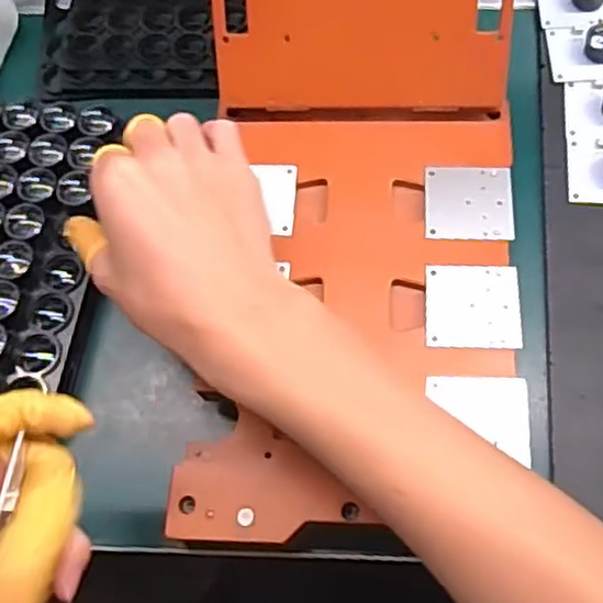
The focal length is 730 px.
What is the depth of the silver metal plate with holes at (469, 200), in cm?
39.8
